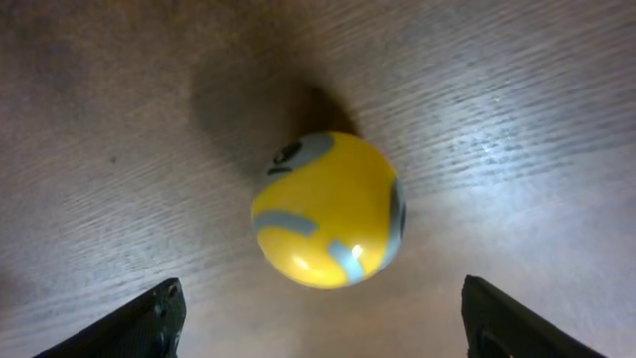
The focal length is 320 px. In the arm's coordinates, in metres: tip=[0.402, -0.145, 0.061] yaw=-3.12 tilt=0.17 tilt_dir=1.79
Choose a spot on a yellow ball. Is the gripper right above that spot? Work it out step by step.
Yellow ball: pixel (326, 208)
Where the gripper would land: (313, 269)
Gap right in the image: about 0.004 m
Gap up in the image: about 0.019 m
Image right, in the arm's axes = (cos(yaw), sin(yaw)) = (cos(-3.12), sin(-3.12)) = (-1.000, -0.022)
Image up, in the arm's axes = (-sin(yaw), cos(yaw)) = (0.022, -1.000)
Move = gap right * image right + gap up * image up = 0.004 * (-1.000, -0.022) + 0.019 * (0.022, -1.000) = (-0.004, -0.019) m
Target = tip + move = (0.402, -0.145) + (-0.004, -0.019) = (0.398, -0.164) m
Distance to move = sqrt((-0.004)^2 + (-0.019)^2) = 0.019 m
Lined up (within 0.02 m)? 0.019 < 0.02, so yes
